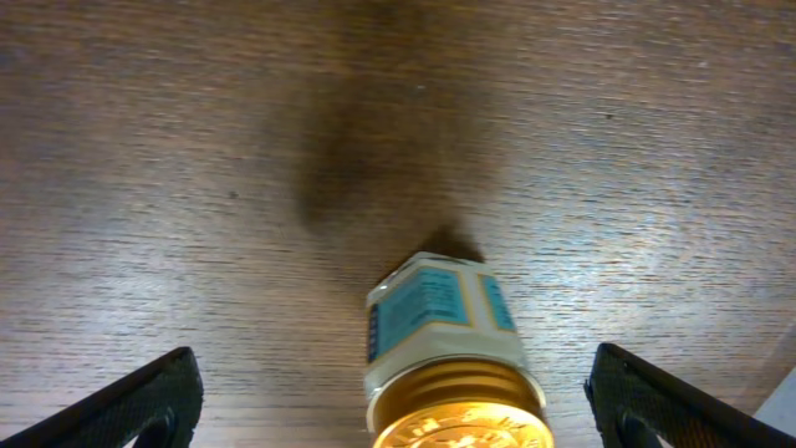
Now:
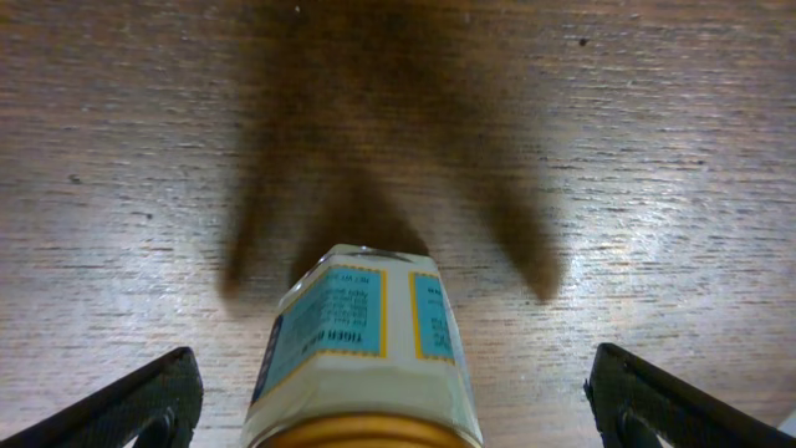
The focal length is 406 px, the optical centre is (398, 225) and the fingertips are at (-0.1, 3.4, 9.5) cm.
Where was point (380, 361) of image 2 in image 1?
[471, 329]
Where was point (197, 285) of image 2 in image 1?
[305, 280]
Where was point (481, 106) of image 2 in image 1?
[537, 156]
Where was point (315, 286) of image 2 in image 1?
[408, 281]
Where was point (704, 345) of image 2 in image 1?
[690, 344]
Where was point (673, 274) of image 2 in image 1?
[667, 284]
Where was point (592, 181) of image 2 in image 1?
[609, 211]
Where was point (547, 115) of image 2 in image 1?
[581, 163]
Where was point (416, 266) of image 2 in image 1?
[479, 270]
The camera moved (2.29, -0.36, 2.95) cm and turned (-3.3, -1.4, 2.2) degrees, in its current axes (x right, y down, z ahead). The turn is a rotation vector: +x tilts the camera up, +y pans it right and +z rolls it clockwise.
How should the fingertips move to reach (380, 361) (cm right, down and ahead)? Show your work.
Same point in image 1: (471, 329)
Lens distortion: small
Without the rotation = (471, 329) rotated by (3.3, 1.4, -2.2) degrees = (484, 302)
Shift in x = 484 - 380 = 104 px
Pixels from centre = 484 - 398 = 86 px
Depth = (focal length * move right - pixels from centre * move ahead) / shift = (406 * 2.29 - 86 * 2.95) / 104 = (929.74 - 253.7) / 104 = 676.04 / 104 = 6.5 cm
Right of the camera = (x - centre x) * depth / focal length = (380 - 398) * 6.5 / 406 = -0.3 cm
Down from the camera = (y - centre y) * depth / focal length = (361 - 225) * 6.5 / 406 = 2.2 cm
Offset = (right, down, depth) - fingertips = (-0.3, 2.2, 6.5) - (-0.1, 3.4, 9.5) = (-0.2, -1.2, -3.0) cm
Between the fingers? no
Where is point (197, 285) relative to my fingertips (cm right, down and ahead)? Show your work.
Same point in image 1: (305, 280)
Lens distortion: small
Without the rotation = (305, 280) rotated by (3.3, 1.4, -2.2) degrees = (318, 259)
Shift in x = 318 - 197 = 121 px
Pixels from centre = 318 - 398 = -80 px
Depth = (focal length * move right - pixels from centre * move ahead) / shift = (406 * 2.29 - (-80) * 2.95) / 121 = (929.74 - (-236)) / 121 = 1165.74 / 121 = 9.6 cm
Right of the camera = (x - centre x) * depth / focal length = (197 - 398) * 9.6 / 406 = -4.8 cm
Down from the camera = (y - centre y) * depth / focal length = (285 - 225) * 9.6 / 406 = 1.4 cm
Offset = (right, down, depth) - fingertips = (-4.8, 1.4, 9.6) - (-0.1, 3.4, 9.5) = (-4.7, -2.0, 0.1) cm
Between the fingers? maybe
